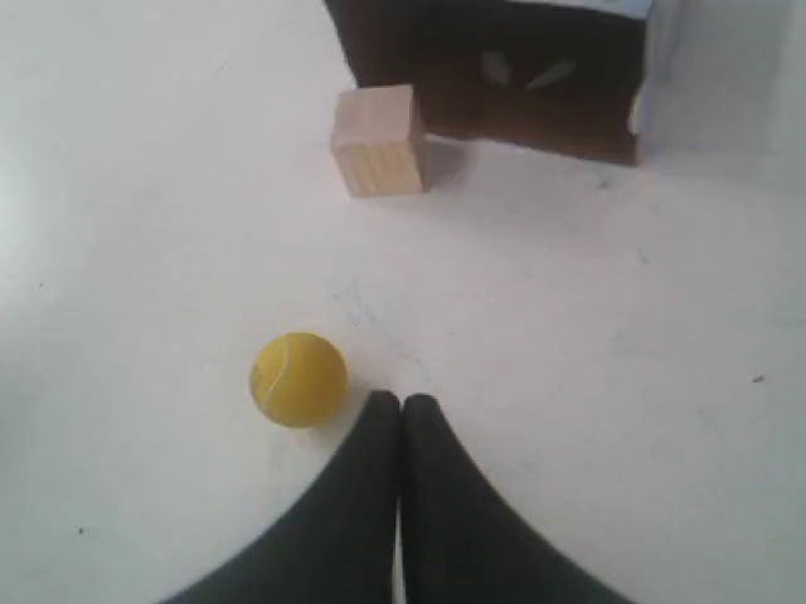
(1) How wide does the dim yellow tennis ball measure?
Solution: About 5.7 centimetres.
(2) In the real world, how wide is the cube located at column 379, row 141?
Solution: About 7.2 centimetres.
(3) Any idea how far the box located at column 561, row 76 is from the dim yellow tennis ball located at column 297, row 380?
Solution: About 33.5 centimetres.
